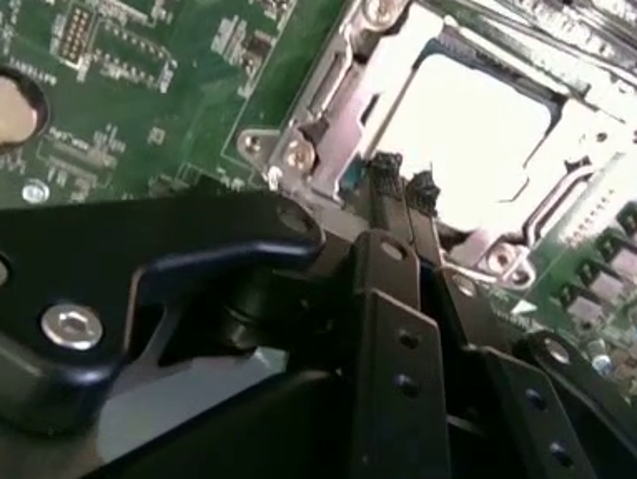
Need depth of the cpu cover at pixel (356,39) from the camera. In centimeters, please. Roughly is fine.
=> 17
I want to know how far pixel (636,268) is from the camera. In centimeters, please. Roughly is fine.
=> 20
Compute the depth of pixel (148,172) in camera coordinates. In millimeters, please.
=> 197
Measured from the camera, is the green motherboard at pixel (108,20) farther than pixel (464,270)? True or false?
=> False.
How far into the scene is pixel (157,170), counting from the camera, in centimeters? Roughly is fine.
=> 20
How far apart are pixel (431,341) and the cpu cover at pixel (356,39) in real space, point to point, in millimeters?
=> 101
